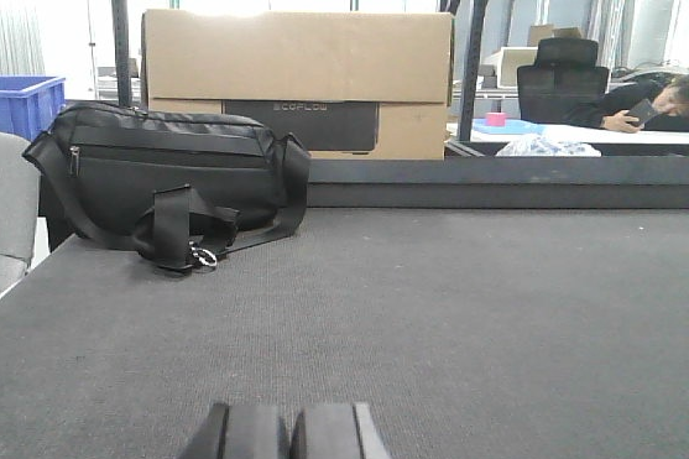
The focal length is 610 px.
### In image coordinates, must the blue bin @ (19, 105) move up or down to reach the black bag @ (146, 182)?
down

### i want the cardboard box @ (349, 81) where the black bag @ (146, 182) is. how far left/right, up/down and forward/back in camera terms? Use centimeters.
27 centimeters left / 17 centimeters down / 13 centimeters back

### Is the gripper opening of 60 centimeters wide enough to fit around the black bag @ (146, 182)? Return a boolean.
true

